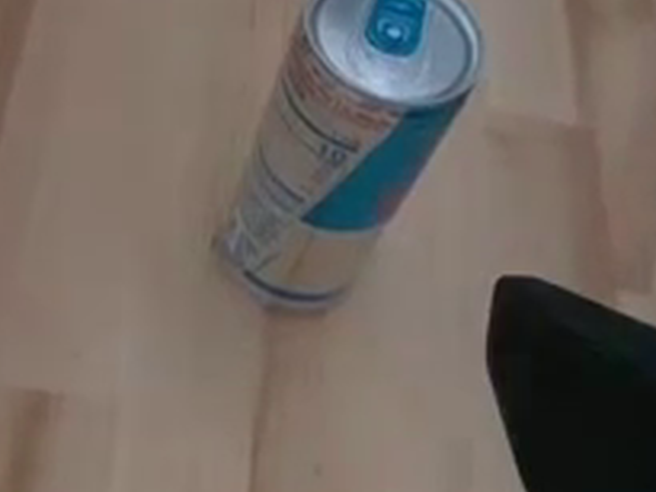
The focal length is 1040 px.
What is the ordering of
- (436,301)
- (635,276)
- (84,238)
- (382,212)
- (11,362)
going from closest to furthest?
(382,212) < (11,362) < (84,238) < (436,301) < (635,276)

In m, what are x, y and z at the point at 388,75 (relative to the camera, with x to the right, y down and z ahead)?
(0.016, -0.047, 0.290)

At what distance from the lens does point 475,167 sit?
0.45m

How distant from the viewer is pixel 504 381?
0.368 feet

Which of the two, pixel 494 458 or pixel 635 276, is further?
pixel 635 276

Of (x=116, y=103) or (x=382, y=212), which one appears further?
(x=116, y=103)

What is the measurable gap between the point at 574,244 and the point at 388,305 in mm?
87

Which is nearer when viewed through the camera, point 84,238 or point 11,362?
point 11,362

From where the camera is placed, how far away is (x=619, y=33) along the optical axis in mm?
514

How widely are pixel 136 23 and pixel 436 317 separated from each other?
17.8cm

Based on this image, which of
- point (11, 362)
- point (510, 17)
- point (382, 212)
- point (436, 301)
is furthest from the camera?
point (510, 17)

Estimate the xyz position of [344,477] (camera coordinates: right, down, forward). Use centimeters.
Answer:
(0.3, 7.9, 37.2)

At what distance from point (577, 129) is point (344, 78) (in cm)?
21.7

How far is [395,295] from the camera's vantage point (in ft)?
1.35

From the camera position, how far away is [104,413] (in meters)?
0.36

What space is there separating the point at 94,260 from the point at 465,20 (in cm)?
16.5

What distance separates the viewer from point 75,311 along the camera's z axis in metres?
0.37

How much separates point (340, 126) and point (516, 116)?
7.66 inches

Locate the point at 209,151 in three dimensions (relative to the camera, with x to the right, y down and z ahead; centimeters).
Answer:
(-4.9, -3.9, 42.2)

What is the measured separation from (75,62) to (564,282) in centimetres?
21.8

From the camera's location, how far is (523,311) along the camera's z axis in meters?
0.11

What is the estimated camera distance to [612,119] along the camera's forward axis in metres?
0.49

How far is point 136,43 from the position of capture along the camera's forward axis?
17.29 inches
